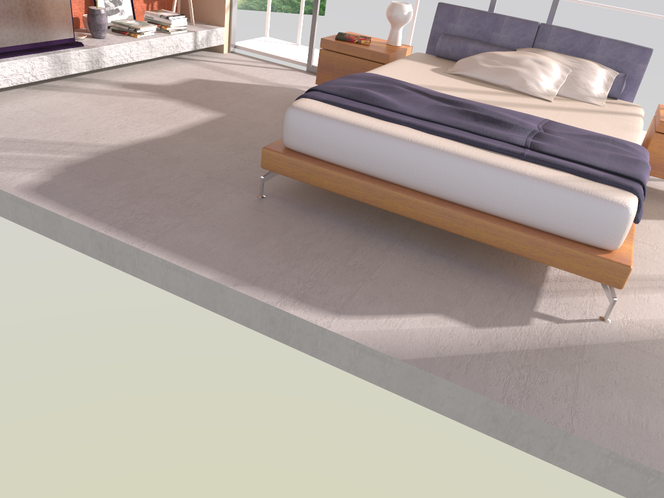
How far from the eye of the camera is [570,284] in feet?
9.79

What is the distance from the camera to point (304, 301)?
2540 mm

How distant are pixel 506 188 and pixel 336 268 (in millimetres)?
896

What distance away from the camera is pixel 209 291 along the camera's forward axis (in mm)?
2619

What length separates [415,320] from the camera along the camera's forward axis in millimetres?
2532

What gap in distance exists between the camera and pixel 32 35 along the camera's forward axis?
424cm

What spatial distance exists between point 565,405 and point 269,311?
124 centimetres

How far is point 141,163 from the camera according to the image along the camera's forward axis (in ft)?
11.6

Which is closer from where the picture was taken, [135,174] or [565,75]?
[135,174]

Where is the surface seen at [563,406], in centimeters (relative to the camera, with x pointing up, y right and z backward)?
(-60, 88, -218)

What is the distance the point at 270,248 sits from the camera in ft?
9.47

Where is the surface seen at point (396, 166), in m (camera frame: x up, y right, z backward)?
(0.42, 0.33, -2.93)

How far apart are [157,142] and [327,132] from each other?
1415mm

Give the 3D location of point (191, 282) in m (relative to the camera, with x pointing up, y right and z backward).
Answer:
(-0.15, -0.65, -2.65)

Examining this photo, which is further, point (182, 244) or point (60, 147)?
point (60, 147)

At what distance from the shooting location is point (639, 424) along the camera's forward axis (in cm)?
216

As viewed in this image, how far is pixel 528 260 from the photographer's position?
10.3ft

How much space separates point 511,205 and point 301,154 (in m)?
1.16

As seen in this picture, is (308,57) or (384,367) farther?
(308,57)

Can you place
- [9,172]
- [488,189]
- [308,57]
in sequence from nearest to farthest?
1. [488,189]
2. [9,172]
3. [308,57]

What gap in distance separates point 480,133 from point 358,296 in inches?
44.3

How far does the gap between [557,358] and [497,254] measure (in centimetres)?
85

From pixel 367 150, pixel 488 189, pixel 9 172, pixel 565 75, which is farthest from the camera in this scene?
pixel 565 75
